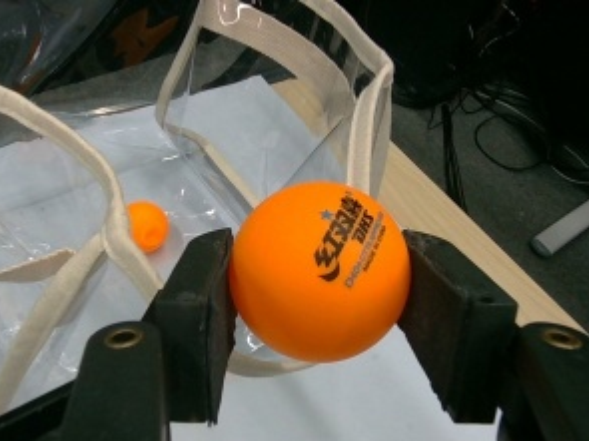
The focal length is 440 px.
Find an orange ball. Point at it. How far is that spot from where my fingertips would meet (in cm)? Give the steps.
Where the fingertips would meet: at (315, 264), depth ≈ 11.2 cm
Orange ball: at (148, 216), depth ≈ 32.7 cm
Forward = object depth - fingertip depth = 32.7 - 11.2 = 21.5 cm
Right of the fingertips ≈ -10.8 cm
Down from the fingertips ≈ -2.3 cm
Distance = √(forward² + right² + down²) = √(21.5² + (-10.8)² + (-2.3)²) = 24.2 cm
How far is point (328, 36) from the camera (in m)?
0.268
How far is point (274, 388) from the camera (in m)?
0.308
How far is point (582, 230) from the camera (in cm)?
131.3
